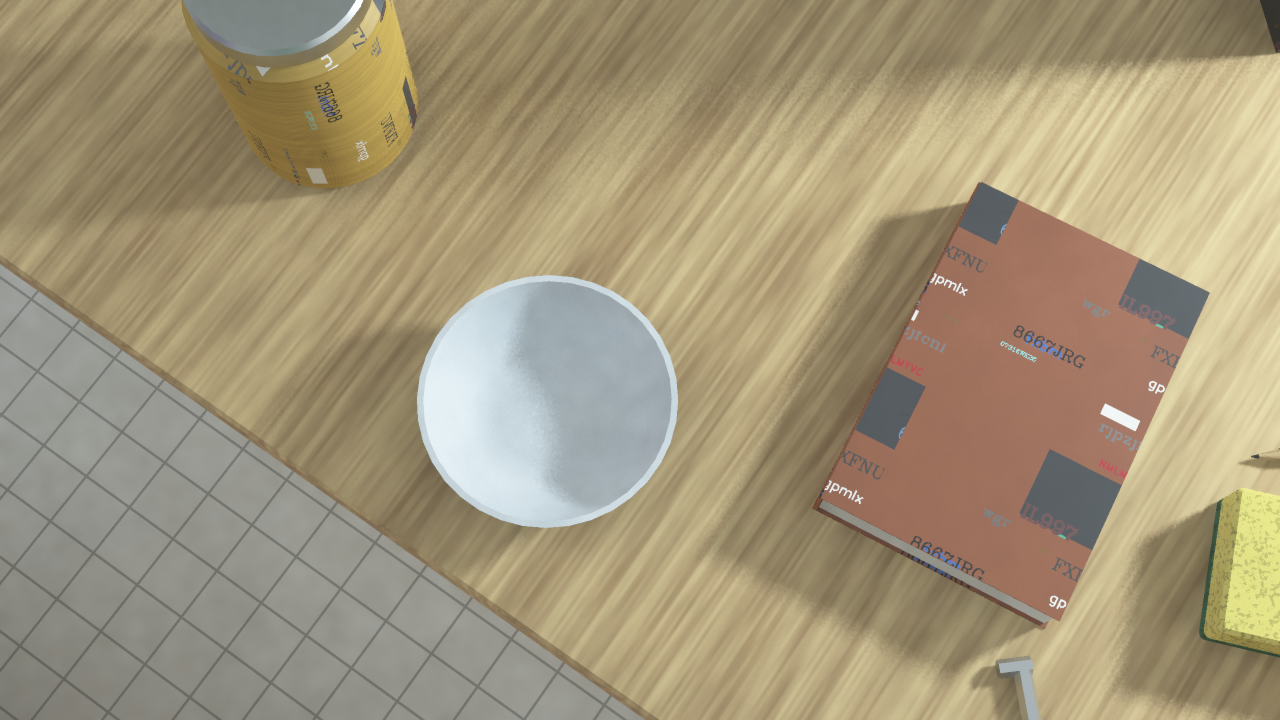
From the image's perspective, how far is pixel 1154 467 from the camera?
80.6cm

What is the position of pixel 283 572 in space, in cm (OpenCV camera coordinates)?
(-30.3, 18.0, 142.0)

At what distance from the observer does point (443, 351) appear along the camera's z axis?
0.790 m

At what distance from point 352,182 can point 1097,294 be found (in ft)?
1.208

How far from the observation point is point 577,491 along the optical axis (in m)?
0.789

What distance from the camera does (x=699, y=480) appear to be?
0.802 m

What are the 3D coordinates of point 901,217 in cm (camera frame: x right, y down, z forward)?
(13.1, -7.2, 84.1)

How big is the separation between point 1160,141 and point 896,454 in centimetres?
22.7

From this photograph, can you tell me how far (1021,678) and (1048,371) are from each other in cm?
14.4

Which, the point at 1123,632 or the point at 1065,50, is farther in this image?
the point at 1065,50

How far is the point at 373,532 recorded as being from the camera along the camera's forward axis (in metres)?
1.430

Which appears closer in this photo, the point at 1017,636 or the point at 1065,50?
the point at 1017,636

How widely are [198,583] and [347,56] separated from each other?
804 mm

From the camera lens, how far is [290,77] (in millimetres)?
718

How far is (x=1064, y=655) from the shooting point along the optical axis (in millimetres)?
781

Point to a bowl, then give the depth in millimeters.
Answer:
[547,401], 808 millimeters

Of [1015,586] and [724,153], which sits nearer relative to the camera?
[1015,586]

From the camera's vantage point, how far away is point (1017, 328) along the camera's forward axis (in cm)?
79.6
